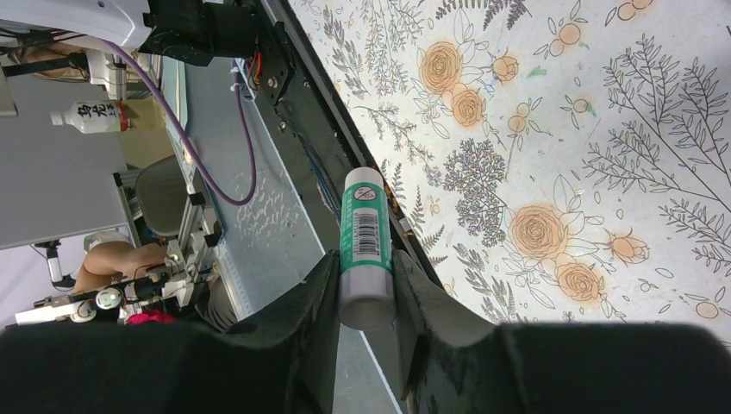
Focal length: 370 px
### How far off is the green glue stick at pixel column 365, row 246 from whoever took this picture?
5.1 inches.

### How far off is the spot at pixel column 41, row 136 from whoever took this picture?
75.7 inches.

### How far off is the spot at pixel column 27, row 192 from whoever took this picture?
74.2 inches.

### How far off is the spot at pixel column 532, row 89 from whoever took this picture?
9.7 inches.

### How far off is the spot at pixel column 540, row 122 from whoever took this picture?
9.7 inches.

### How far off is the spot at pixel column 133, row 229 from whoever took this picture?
84.8 inches.

